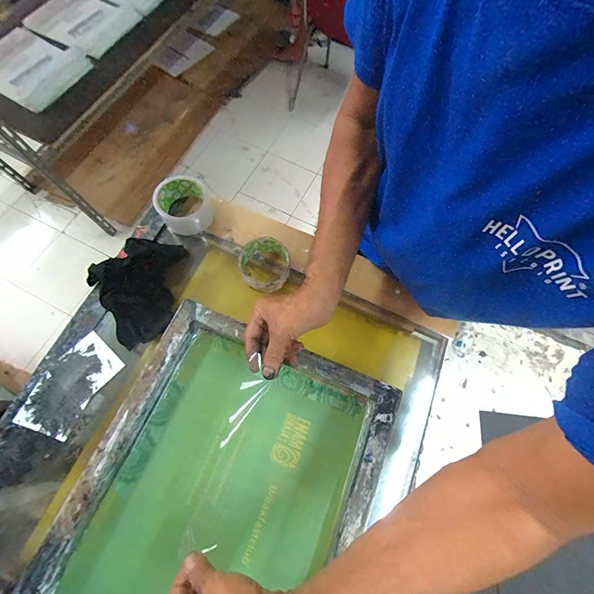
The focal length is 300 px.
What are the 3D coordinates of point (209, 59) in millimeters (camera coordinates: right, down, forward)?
(-517, -1393, 1795)

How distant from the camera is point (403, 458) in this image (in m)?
0.448

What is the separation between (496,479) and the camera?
24.7cm

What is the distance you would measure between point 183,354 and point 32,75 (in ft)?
4.097

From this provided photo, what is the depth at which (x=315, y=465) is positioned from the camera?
0.429 m

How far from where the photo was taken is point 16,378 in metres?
1.125

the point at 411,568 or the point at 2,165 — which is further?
the point at 2,165

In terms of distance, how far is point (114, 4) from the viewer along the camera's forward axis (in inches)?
43.86

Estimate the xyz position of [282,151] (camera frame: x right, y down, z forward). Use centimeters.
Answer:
(-8.0, -78.4, 164.2)

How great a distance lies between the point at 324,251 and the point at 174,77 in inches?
75.34

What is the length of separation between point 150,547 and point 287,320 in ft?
1.096

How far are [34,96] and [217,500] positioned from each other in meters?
1.283

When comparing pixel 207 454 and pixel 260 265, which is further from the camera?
pixel 260 265

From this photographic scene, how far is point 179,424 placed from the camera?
43.4 cm

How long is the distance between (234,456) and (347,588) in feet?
0.760

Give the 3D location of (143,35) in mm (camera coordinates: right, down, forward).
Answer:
(-593, -1008, 1182)

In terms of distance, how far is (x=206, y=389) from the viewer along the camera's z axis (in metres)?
0.453

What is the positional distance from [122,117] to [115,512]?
1.703 m

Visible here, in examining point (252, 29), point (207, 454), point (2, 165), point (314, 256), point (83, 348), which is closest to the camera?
point (314, 256)

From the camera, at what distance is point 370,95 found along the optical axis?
1.173 ft

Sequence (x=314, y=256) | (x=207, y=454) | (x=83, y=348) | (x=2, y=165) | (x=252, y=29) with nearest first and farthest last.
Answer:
1. (x=314, y=256)
2. (x=207, y=454)
3. (x=83, y=348)
4. (x=2, y=165)
5. (x=252, y=29)

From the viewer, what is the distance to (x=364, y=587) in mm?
230

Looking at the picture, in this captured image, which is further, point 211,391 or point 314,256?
point 211,391
